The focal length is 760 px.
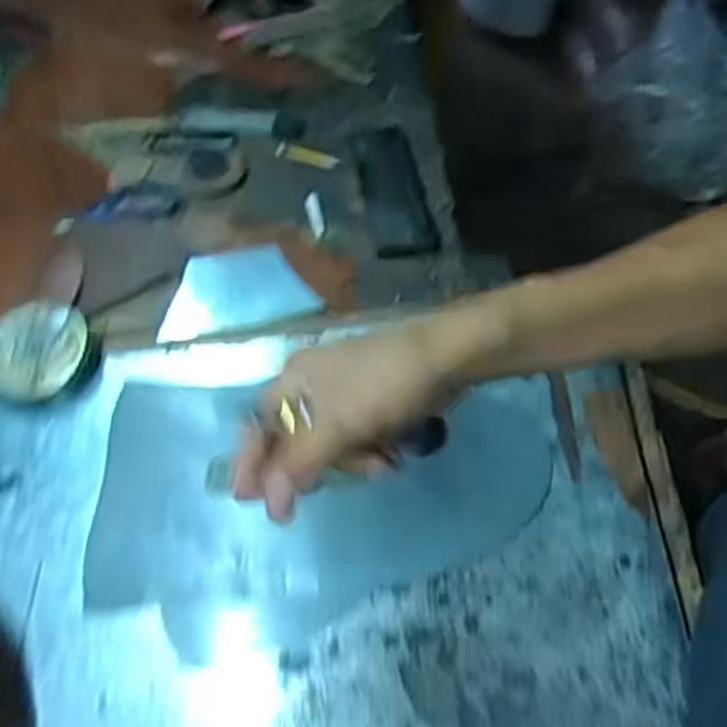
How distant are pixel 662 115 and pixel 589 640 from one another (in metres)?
1.372

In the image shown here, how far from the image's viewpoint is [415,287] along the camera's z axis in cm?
64.9

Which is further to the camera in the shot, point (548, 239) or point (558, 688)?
point (548, 239)

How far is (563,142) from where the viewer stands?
70.29 inches

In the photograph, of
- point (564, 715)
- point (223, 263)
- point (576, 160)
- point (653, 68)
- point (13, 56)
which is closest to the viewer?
point (564, 715)

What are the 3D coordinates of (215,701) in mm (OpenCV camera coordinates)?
(-89, 207, 470)

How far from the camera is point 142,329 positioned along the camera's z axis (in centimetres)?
64.7

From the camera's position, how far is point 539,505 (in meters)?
0.510

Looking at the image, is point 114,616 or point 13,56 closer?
point 114,616

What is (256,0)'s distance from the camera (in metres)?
0.864

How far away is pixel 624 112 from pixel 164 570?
1527mm

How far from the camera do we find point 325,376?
405mm

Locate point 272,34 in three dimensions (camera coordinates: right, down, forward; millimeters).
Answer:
(-94, -356, 861)

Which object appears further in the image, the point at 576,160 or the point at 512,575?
the point at 576,160

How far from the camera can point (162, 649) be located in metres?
0.486

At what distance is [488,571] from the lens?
49.0cm

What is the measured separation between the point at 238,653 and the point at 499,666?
0.164 meters

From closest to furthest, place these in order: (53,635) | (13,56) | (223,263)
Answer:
1. (53,635)
2. (223,263)
3. (13,56)

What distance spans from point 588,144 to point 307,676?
61.51 inches

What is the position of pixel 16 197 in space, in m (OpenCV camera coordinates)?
(-0.318, -0.153, 0.758)

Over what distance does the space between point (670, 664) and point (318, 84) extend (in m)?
0.656

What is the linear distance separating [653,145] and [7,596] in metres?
1.483

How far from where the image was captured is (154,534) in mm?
531
